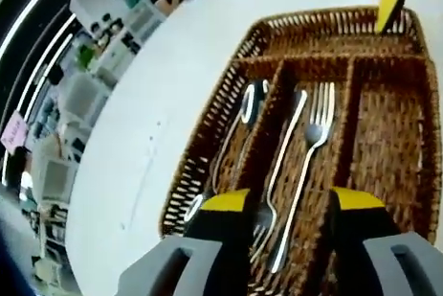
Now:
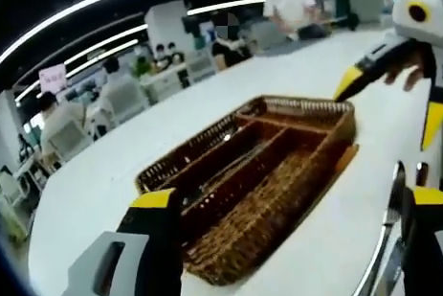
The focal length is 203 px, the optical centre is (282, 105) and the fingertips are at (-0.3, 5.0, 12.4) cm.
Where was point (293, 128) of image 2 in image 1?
[361, 58]
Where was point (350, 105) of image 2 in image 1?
[411, 14]
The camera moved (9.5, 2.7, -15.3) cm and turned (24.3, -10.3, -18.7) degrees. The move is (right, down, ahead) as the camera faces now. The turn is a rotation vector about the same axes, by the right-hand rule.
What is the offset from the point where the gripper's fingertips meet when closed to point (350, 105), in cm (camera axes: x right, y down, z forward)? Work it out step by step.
Same point in image 1: (411, 14)
Lens distortion: too large to triangulate
Estimated depth ≈ 33.5 cm
Right of the camera ≈ 11.8 cm
Down from the camera ≈ 0.0 cm
Offset = (right, down, depth) − fingertips = (11.8, 0.0, 33.5) − (-0.3, 5.0, 12.4) = (12.1, -5.0, 21.1) cm
Between the fingers? no
